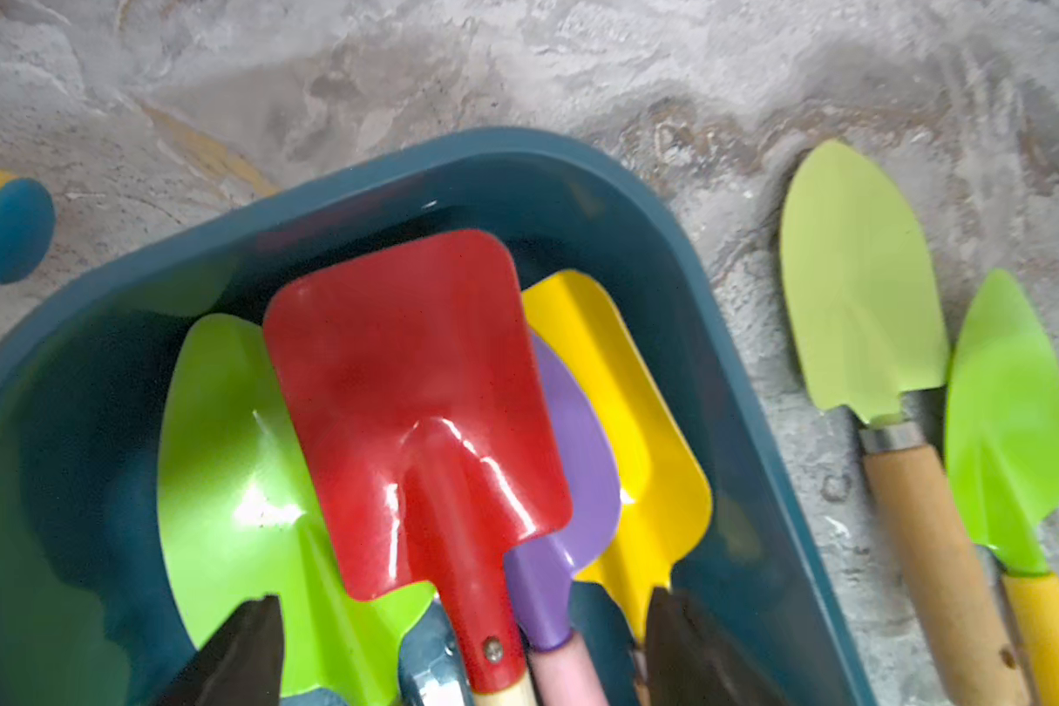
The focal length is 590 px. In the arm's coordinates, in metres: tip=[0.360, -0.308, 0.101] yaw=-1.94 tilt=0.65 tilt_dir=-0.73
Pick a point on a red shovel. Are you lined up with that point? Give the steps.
Red shovel: pixel (413, 411)
Spot straight below the gripper: (402, 516)
Gap right in the image ~ 0.002 m
Gap up in the image ~ 0.026 m
Image right, in the arm's axes = (cos(yaw), sin(yaw)) = (cos(-1.94), sin(-1.94)) = (-0.361, -0.933)
Image up, in the arm's axes = (-sin(yaw), cos(yaw)) = (0.933, -0.361)
Move = gap right * image right + gap up * image up = 0.002 * (-0.361, -0.933) + 0.026 * (0.933, -0.361) = (0.024, -0.011) m
Goal = tip + move = (0.360, -0.308) + (0.024, -0.011) = (0.384, -0.319) m
Distance to move = sqrt(0.024**2 + (-0.011)**2) = 0.026 m
Lined up (within 0.02 m)? 0.026 >= 0.02, so no
